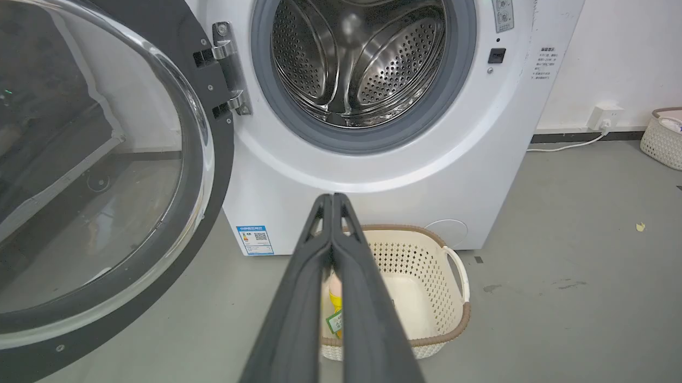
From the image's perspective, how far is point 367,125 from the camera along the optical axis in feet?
1.618

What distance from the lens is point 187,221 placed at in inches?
12.00

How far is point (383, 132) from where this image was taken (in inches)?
19.22

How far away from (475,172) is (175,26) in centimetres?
52.2

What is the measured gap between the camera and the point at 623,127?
102.0 cm

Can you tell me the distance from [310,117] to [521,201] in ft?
2.426

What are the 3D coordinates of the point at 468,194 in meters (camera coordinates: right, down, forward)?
(0.261, 0.007, 0.545)

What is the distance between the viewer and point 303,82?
766mm

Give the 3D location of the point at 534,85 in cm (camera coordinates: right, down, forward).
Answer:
(30.0, -16.5, 40.1)

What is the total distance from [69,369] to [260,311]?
0.407 metres

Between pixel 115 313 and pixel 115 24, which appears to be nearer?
pixel 115 24

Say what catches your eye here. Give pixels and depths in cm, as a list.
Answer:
- cream perforated basket (450, 301): 48.7 cm
- white washing machine (374, 176): 53.6 cm

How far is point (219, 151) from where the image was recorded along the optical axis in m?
0.396

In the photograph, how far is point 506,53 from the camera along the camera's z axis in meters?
0.389

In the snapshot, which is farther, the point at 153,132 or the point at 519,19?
the point at 519,19

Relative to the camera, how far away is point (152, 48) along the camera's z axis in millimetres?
223

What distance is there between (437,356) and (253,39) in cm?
64.7
